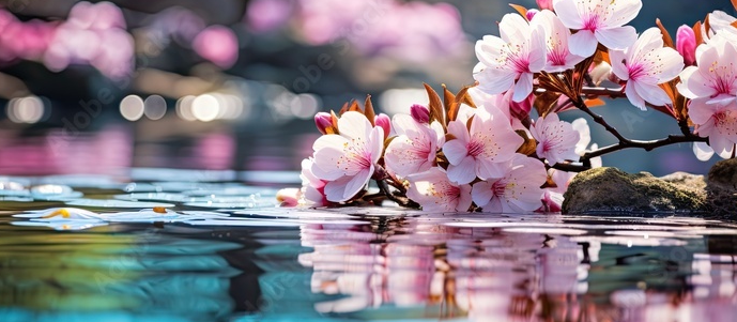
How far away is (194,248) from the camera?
2.95 m

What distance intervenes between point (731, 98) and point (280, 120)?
33.8ft

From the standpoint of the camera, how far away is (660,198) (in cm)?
395

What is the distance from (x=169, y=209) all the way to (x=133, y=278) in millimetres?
1615

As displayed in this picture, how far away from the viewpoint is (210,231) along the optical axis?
3.33 metres

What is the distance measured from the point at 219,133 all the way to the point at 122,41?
5.50m

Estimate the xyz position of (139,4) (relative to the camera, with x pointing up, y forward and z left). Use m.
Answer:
(2.30, 19.32, 3.37)

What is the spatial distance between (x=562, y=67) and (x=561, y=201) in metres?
0.76

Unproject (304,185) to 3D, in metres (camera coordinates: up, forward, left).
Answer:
(-0.08, 4.04, 0.20)

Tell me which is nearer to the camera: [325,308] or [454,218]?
[325,308]

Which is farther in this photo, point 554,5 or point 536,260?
point 554,5

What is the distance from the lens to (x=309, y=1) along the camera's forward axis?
19.5 m

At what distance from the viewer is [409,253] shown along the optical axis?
9.22 feet

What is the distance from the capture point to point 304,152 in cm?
820

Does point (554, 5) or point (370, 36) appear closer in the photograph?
point (554, 5)

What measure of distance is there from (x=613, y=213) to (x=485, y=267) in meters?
1.37

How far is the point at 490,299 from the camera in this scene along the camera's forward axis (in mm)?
2159

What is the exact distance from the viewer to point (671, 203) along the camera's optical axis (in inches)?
155

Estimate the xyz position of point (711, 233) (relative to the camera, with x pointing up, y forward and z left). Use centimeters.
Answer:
(-18, 322, -85)

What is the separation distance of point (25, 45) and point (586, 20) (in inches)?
496

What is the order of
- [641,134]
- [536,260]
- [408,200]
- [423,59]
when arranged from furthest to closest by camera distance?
[423,59]
[641,134]
[408,200]
[536,260]

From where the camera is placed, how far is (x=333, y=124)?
3812 millimetres

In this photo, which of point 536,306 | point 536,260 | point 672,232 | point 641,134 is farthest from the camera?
point 641,134
